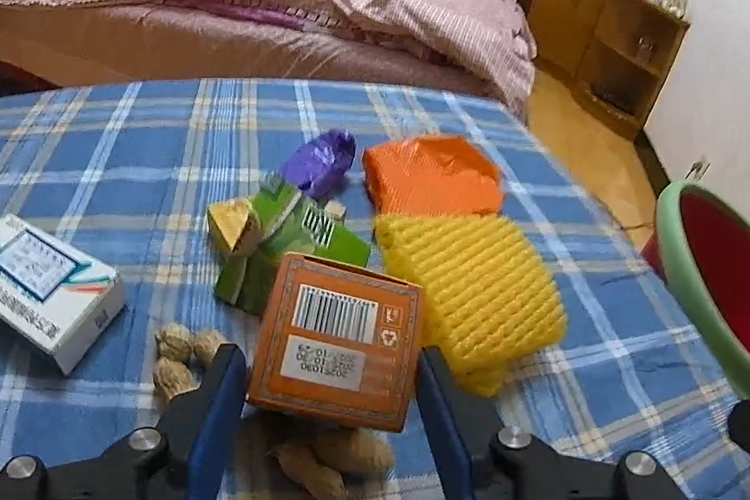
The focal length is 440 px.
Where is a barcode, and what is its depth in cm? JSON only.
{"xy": [335, 312], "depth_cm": 11.7}
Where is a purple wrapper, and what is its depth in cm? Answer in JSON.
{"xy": [322, 159], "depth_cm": 25.9}
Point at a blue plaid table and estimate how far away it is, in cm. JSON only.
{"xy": [55, 155], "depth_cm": 26.2}
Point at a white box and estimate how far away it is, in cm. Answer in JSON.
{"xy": [37, 290], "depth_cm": 15.8}
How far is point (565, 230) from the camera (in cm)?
28.5
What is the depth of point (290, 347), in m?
0.111
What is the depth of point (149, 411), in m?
0.152
